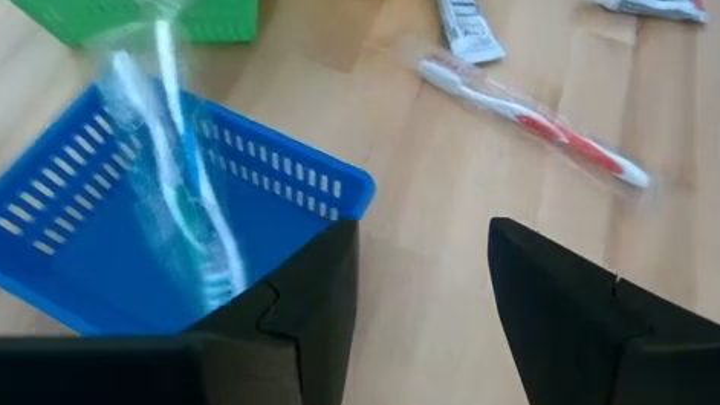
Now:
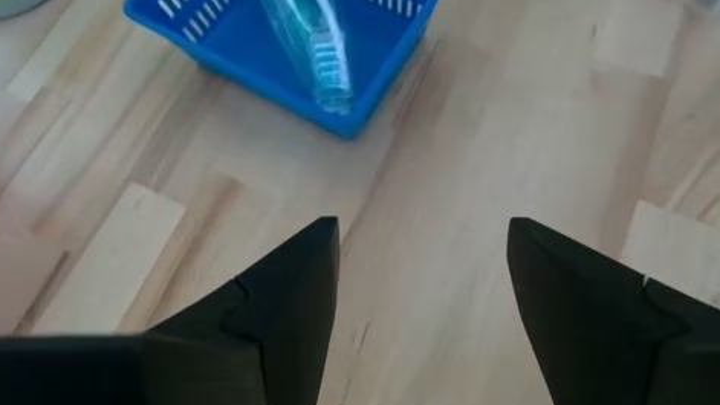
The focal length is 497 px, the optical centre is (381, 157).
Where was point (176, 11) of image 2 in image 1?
[24, 225]
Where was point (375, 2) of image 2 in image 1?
[282, 196]
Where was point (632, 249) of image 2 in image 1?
out of view
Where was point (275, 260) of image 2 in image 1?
on the gripper
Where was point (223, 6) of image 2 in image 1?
[94, 203]
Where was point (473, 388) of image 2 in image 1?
out of view
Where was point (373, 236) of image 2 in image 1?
out of view
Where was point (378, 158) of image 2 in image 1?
hidden
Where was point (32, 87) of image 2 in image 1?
out of view
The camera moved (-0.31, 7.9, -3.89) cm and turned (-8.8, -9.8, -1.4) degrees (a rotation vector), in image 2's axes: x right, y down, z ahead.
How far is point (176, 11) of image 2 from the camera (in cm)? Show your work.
In image 1: (24, 225)
Lens distortion: small
Without the rotation = (24, 225) rotated by (8.8, 9.8, 1.4) degrees = (141, 138)
Disparity in y = 138 - 11 = 127 px
Pixels from centre = 138 - 157 = -19 px
Depth = (focal length * move down - pixels from centre * move ahead) / disparity = (497 * 7.9 - (-19) * (-3.89)) / 127 = (3926.3 - 73.91) / 127 = 3852.39 / 127 = 30.3 cm
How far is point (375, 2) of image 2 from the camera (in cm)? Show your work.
In image 1: (282, 196)
Lens distortion: small
Without the rotation = (282, 196) rotated by (8.8, 9.8, 1.4) degrees = (368, 118)
Disparity in y = 118 - 2 = 116 px
Pixels from centre = 118 - 157 = -39 px
Depth = (focal length * move down - pixels from centre * move ahead) / disparity = (497 * 7.9 - (-39) * (-3.89)) / 116 = (3926.3 - 151.71) / 116 = 3774.59 / 116 = 32.5 cm
